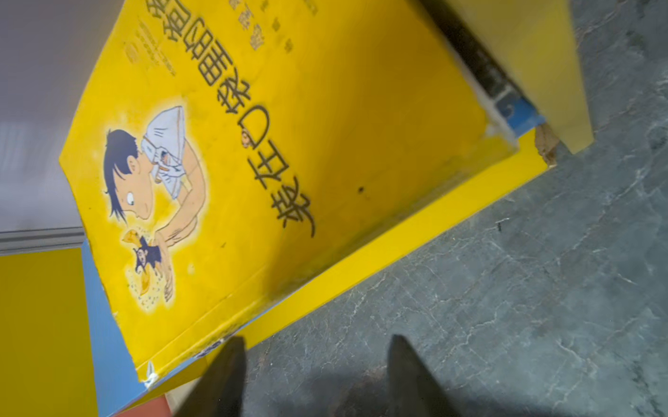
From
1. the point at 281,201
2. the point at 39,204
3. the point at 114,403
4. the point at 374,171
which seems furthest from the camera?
the point at 39,204

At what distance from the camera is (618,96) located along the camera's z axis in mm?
191

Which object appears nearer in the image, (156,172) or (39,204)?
(156,172)

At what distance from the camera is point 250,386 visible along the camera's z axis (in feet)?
1.406

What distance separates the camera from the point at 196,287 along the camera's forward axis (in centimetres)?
13.7

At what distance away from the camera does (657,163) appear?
18.5cm

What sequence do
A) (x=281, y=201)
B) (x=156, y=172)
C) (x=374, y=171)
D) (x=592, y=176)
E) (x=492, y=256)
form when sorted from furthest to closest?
1. (x=492, y=256)
2. (x=592, y=176)
3. (x=156, y=172)
4. (x=281, y=201)
5. (x=374, y=171)

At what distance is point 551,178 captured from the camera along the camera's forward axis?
215mm

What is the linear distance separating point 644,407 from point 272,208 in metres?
0.236

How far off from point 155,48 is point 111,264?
0.120 meters

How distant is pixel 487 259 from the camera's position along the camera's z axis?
0.243 m

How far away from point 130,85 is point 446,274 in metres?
0.243

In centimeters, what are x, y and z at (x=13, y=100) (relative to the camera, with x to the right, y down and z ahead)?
(-43.6, -13.7, 39.4)

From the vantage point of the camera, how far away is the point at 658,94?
7.14 inches

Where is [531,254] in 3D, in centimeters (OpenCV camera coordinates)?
(13.1, 2.7, 22.6)

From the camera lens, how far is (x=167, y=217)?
0.144m

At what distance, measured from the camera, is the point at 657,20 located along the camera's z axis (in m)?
0.178

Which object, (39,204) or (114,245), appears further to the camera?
(39,204)

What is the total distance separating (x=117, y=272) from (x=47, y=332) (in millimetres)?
296

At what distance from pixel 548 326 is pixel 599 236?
62mm

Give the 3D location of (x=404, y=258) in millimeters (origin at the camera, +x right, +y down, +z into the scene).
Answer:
(60, 38, 283)

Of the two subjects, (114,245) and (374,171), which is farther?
(114,245)

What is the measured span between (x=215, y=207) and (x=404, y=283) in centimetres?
20.3
